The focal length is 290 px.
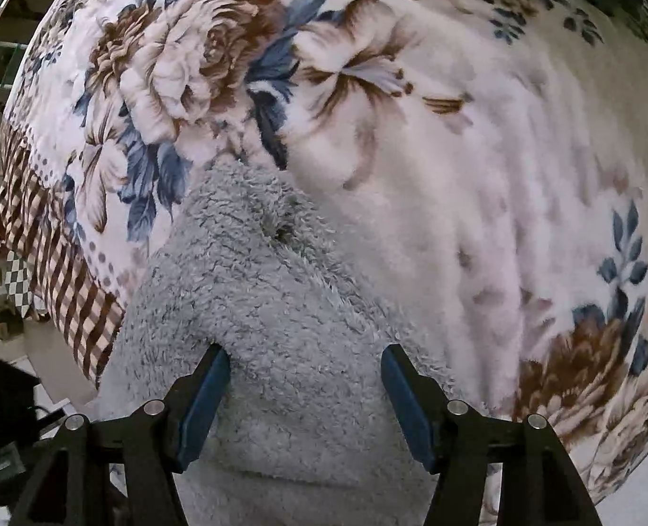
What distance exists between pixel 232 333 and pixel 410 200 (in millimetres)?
128

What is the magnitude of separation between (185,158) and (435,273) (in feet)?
0.686

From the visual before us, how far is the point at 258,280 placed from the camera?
123 millimetres

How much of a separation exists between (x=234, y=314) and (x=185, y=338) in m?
0.028

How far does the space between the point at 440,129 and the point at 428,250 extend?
78mm

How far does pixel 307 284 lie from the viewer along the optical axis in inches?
4.96

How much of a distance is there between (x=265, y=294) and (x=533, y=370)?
0.645ft

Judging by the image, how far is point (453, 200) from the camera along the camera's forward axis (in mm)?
165

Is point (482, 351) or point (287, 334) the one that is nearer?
point (287, 334)

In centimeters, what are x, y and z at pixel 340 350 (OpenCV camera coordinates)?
(0.7, 3.7, 11.9)

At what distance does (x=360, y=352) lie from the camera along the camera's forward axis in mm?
121

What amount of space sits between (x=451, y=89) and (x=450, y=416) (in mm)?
185

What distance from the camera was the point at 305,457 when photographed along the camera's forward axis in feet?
0.368

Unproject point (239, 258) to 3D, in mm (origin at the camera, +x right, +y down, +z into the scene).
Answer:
(-37, -2, 124)

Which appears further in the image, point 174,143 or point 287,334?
point 174,143

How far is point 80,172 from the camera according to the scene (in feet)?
0.825

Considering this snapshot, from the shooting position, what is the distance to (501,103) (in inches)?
5.69

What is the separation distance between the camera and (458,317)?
0.568 ft

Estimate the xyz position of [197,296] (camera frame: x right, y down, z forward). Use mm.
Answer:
(-55, 14, 118)

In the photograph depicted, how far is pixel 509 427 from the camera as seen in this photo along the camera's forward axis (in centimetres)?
6.5

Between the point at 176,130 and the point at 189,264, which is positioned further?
the point at 176,130
